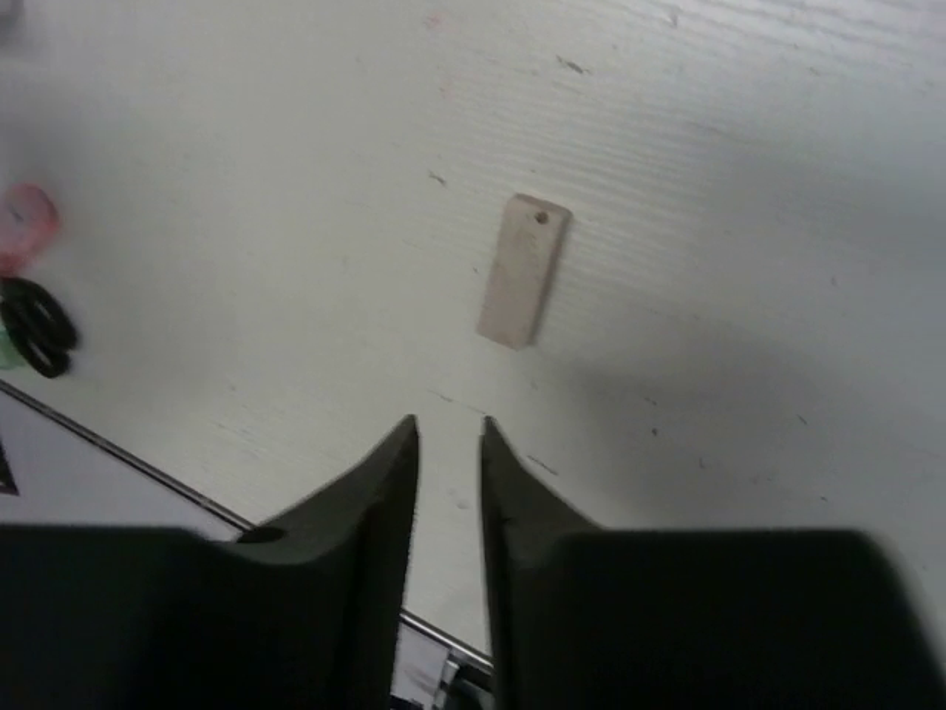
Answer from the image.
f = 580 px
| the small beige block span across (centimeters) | 2.2 |
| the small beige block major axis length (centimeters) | 5.5 |
